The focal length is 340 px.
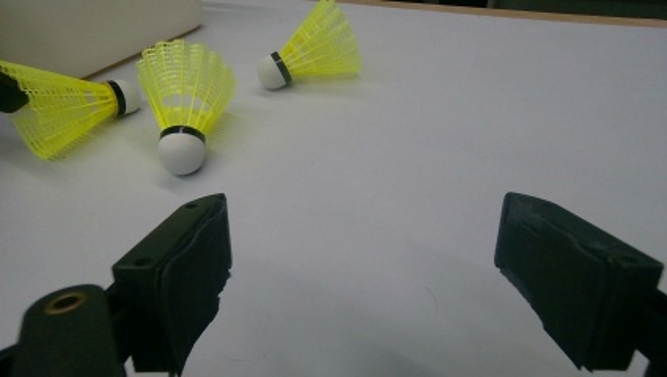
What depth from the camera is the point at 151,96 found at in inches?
8.76

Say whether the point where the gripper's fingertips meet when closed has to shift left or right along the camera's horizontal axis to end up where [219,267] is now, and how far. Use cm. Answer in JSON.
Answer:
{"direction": "left", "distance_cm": 3.7}

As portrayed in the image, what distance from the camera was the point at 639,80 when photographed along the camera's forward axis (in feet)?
0.88

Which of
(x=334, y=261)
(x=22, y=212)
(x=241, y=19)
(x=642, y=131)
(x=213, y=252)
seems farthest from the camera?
(x=241, y=19)

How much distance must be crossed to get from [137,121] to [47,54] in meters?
0.12

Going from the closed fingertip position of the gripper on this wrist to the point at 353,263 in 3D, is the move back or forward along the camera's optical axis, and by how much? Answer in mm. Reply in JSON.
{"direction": "forward", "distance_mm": 46}

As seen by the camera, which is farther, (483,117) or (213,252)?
(483,117)

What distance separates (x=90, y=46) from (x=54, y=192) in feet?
0.60

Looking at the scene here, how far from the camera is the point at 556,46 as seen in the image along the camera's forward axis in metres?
0.32

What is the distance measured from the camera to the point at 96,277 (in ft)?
0.53

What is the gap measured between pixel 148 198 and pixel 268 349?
0.403 ft

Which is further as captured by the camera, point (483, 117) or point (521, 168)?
point (483, 117)

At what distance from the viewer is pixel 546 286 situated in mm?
79

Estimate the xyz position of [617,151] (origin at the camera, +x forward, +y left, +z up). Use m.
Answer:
(0.206, -0.173, 0.022)

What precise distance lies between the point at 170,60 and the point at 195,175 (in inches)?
3.02

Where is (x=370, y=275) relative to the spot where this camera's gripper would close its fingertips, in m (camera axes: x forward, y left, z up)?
(0.040, -0.008, -0.033)

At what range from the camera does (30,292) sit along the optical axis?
158 millimetres

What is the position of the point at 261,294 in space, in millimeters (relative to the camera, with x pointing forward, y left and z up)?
(149, 31, -46)

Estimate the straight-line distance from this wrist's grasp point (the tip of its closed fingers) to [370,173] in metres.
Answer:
0.09

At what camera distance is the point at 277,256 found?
0.537 feet

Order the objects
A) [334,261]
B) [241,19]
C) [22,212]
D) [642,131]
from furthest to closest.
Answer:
1. [241,19]
2. [642,131]
3. [22,212]
4. [334,261]

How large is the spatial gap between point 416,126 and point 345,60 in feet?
0.29

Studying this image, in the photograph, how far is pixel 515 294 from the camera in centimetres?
14.2

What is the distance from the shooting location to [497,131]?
228 mm

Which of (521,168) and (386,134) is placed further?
(386,134)

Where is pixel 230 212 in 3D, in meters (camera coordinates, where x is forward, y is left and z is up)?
(0.187, 0.056, -0.014)

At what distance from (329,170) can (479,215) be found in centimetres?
8.8
